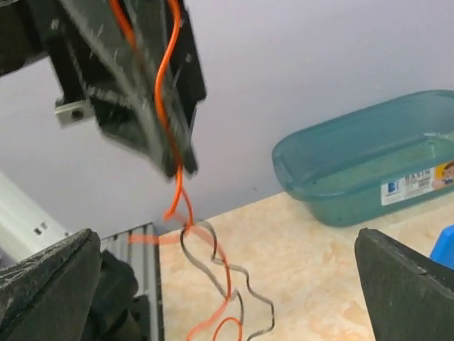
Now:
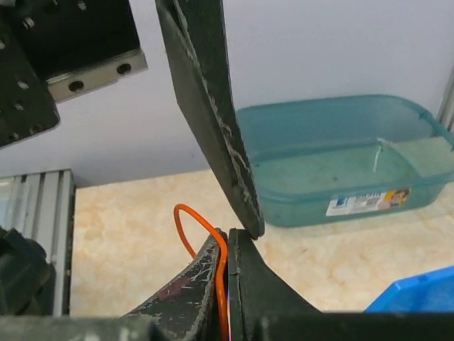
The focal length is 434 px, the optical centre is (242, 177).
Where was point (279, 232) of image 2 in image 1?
[341, 231]
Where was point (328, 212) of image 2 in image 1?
[383, 201]
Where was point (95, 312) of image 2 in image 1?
[185, 326]
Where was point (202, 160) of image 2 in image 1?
[264, 192]
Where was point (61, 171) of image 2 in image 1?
[144, 226]
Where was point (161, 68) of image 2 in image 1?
[209, 116]
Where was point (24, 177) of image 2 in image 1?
[115, 236]
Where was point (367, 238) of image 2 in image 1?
[429, 218]
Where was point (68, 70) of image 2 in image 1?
moved
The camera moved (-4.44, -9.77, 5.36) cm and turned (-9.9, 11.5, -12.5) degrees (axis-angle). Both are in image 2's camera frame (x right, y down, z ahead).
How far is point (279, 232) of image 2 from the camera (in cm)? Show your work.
Same point in image 1: (341, 231)
Lens distortion: small
Corrected for the turn = (341, 231) rotated by (9.9, -11.5, 12.5) degrees = (247, 166)
Shift in y = 166 - 232 = -66 px
Pixels from centre = 166 - 177 = -11 px
Depth = (focal length * move down - pixels from centre * move ahead) / shift = (434 * (-9.77) - (-11) * 5.36) / (-66) = (-4240.18 - (-58.96)) / (-66) = -4181.22 / (-66) = 63.4 cm
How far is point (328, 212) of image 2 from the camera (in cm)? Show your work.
Same point in image 1: (383, 201)
Lens distortion: small
Corrected for the turn = (383, 201) rotated by (9.9, -11.5, 12.5) degrees = (292, 146)
Shift in y = 146 - 212 = -66 px
Pixels from centre = 146 - 177 = -31 px
Depth = (focal length * move down - pixels from centre * move ahead) / shift = (434 * (-9.77) - (-31) * 5.36) / (-66) = (-4240.18 - (-166.16)) / (-66) = -4074.02 / (-66) = 61.7 cm
